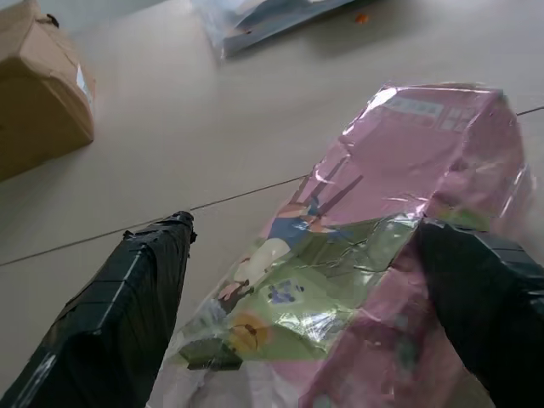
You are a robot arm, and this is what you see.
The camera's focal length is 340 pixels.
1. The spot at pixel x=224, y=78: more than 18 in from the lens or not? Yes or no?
no
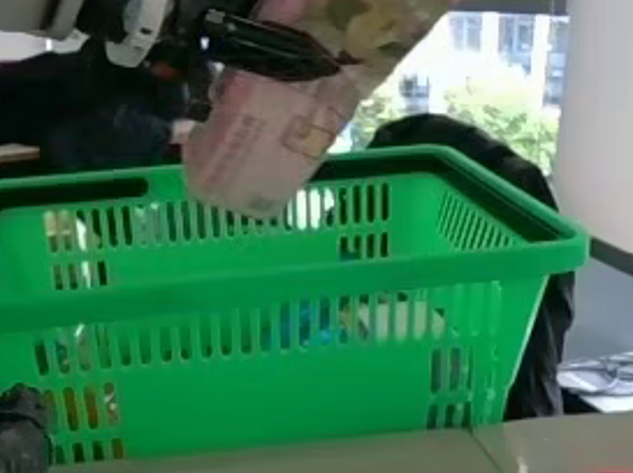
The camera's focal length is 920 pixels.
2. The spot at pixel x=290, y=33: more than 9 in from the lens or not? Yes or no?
yes
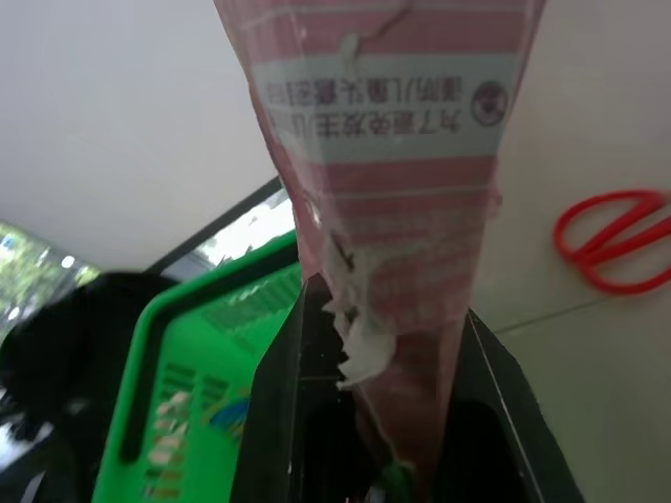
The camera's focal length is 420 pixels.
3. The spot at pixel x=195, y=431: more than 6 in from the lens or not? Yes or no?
yes
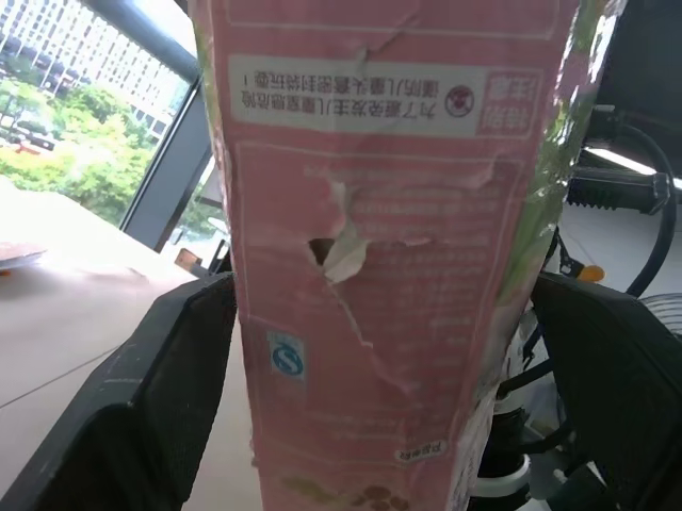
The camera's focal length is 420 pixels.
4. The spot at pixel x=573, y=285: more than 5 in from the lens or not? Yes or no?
no
